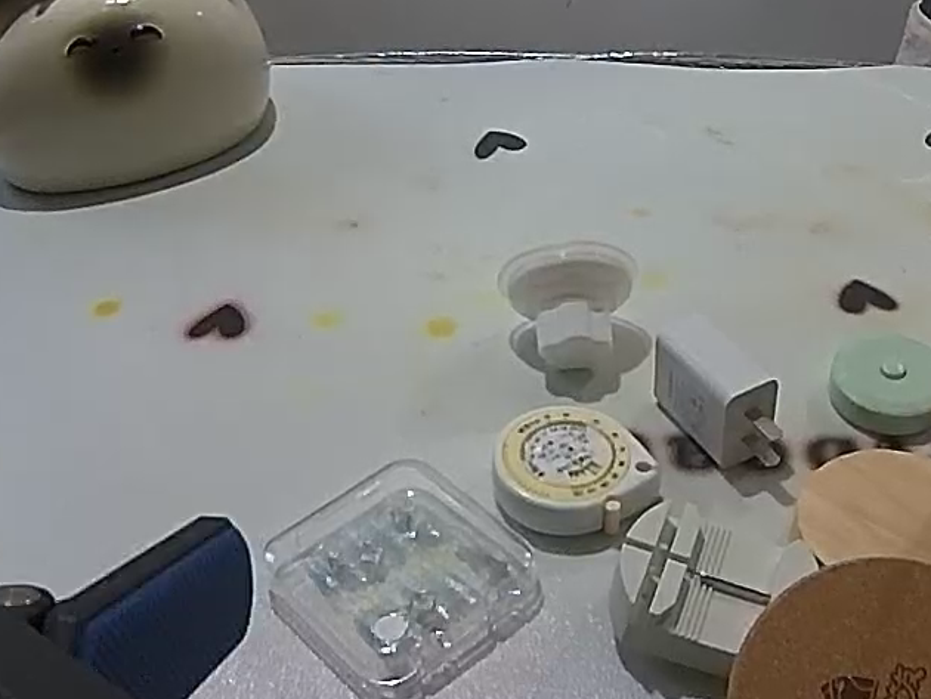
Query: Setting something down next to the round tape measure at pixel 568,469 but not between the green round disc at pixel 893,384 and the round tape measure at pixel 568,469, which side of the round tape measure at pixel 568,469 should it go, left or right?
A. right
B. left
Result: B
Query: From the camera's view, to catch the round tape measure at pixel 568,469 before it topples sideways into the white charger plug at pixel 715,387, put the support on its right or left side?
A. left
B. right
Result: B
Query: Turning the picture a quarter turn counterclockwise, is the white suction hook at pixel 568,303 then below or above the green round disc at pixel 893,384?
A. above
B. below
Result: B
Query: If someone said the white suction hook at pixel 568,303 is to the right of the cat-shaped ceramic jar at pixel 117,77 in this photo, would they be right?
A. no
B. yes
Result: B
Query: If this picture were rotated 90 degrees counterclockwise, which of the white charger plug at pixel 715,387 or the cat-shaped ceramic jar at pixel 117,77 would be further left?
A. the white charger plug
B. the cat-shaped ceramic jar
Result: B
